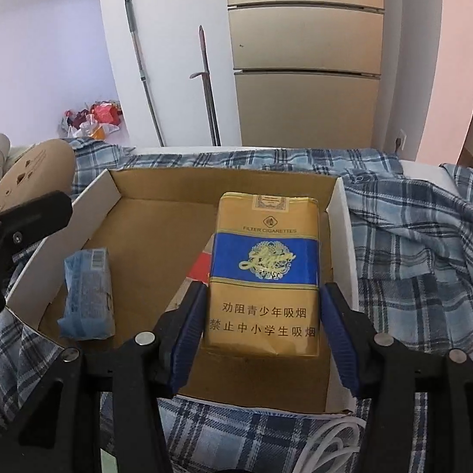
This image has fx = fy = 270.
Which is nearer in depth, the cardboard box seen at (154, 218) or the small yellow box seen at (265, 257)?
the small yellow box

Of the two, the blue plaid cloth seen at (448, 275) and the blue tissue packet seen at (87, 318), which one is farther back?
the blue plaid cloth

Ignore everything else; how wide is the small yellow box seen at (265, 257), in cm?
approx. 5.0 cm

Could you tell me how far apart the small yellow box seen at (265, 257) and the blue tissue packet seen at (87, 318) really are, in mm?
approx. 127 mm

